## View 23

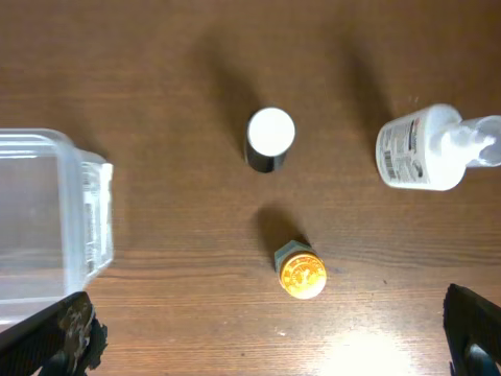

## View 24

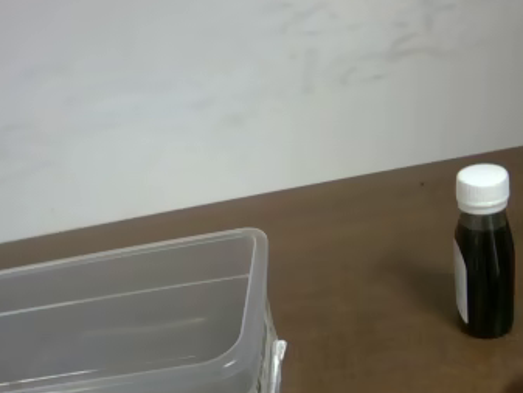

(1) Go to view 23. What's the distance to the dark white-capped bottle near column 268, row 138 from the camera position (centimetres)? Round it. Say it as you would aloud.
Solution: twenty-two centimetres
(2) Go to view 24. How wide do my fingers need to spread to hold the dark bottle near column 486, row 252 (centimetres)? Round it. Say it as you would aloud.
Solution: four centimetres
